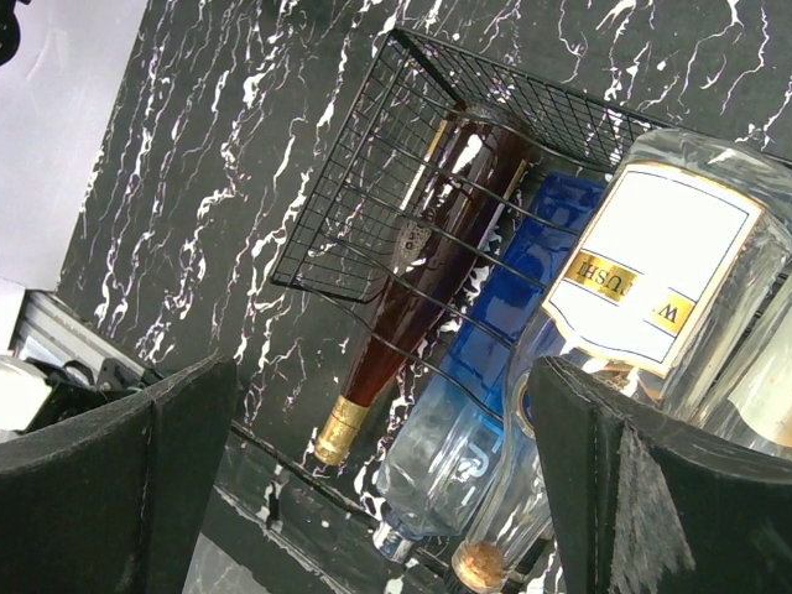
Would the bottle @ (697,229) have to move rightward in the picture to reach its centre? no
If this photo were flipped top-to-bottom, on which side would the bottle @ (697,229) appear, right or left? right
